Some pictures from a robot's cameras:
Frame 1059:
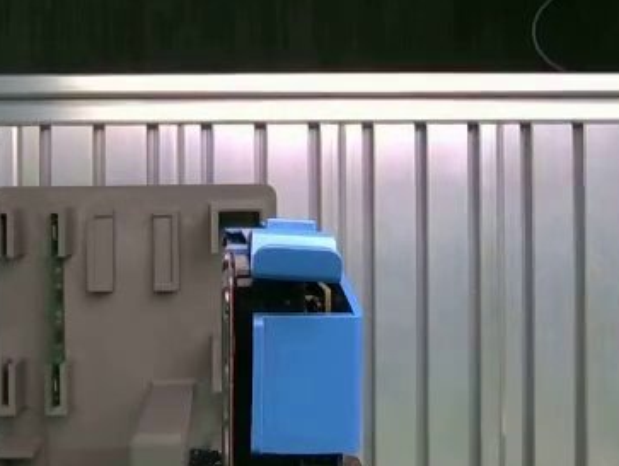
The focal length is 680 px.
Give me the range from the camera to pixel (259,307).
It's about 120 millimeters away.
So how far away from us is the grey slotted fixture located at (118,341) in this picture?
About 481 millimeters.
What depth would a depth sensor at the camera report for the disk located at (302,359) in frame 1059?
The disk located at (302,359) in frame 1059 sits about 116 millimeters away.
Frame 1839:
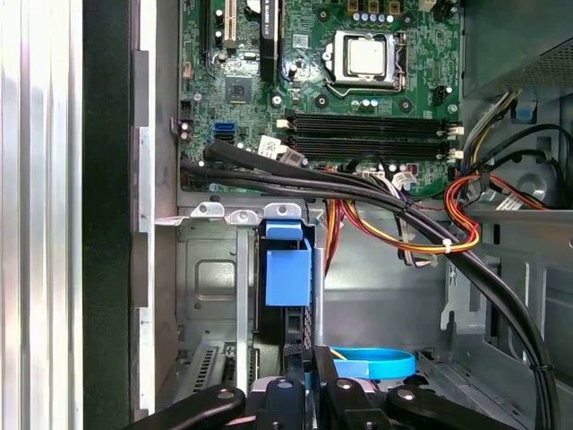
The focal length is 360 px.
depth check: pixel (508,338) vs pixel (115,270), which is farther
Pixel (508,338), I'd say.
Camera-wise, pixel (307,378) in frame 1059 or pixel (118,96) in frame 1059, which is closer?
Pixel (307,378) in frame 1059 is closest.
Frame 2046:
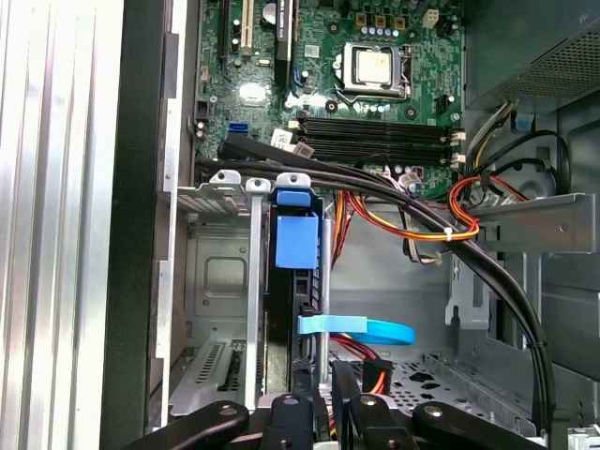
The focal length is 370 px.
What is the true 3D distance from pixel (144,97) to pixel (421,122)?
Estimated: 259 millimeters.
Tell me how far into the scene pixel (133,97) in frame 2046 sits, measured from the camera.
The camera is 165 millimeters from pixel (133,97) in frame 2046.
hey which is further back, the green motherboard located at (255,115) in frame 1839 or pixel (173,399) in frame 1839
It would be the green motherboard located at (255,115) in frame 1839.
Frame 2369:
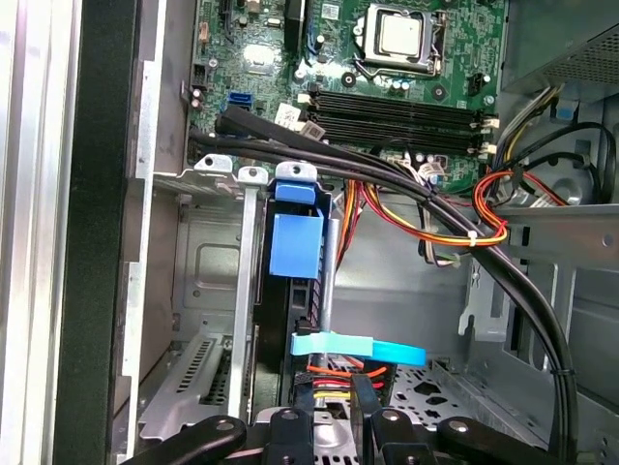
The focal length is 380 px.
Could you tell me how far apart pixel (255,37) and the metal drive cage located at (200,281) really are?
That's roughly 195 millimeters.
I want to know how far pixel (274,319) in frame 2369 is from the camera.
167 millimeters from the camera.
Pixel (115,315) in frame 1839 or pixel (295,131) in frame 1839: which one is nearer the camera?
Pixel (115,315) in frame 1839, I think.
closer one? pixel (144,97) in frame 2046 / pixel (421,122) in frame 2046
That would be pixel (144,97) in frame 2046.
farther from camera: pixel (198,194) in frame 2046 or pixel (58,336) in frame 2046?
That's pixel (58,336) in frame 2046.
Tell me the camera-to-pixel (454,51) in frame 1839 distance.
Maybe 315 millimeters.
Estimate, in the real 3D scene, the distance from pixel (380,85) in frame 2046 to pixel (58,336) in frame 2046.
About 361 millimeters apart.
